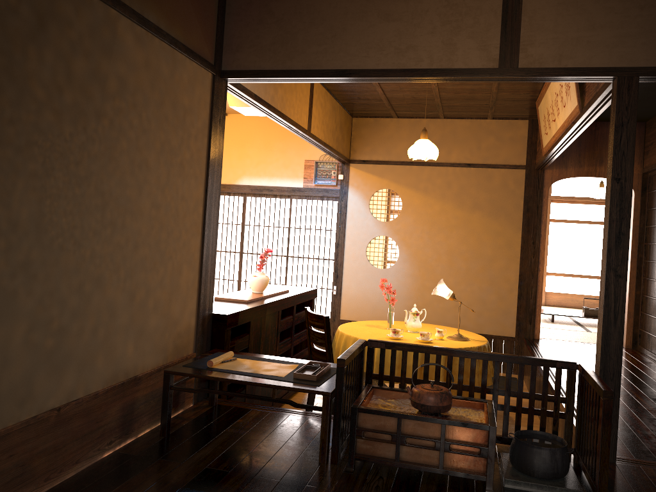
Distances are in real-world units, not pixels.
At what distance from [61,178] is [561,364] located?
254cm

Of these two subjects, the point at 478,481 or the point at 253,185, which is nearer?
the point at 478,481

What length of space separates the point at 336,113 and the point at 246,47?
306 cm

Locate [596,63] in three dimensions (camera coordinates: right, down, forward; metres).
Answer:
(1.42, -0.88, 3.00)

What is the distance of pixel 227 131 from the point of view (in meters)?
7.71

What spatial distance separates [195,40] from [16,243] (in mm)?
1664

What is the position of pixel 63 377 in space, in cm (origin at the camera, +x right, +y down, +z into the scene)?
(-108, 60, 231)

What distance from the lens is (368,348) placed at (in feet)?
10.5

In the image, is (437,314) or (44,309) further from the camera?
(437,314)

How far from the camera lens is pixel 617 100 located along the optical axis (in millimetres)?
2963

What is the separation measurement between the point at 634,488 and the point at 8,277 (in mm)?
2811

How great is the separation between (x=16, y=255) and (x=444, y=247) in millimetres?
5558

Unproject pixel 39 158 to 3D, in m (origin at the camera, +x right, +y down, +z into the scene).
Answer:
(-1.07, -0.26, 2.11)

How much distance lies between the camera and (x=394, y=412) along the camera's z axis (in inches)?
100

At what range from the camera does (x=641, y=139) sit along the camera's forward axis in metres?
6.47

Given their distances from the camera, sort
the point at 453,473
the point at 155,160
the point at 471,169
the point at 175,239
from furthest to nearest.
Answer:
the point at 471,169
the point at 175,239
the point at 155,160
the point at 453,473

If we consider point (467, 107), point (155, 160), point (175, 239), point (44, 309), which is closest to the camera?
point (44, 309)

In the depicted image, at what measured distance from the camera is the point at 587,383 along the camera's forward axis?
277cm

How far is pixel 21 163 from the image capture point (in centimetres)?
203

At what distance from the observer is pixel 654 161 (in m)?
6.08

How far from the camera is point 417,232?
706 cm

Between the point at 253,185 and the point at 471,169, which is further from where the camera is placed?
the point at 253,185

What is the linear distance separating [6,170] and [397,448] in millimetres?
1942
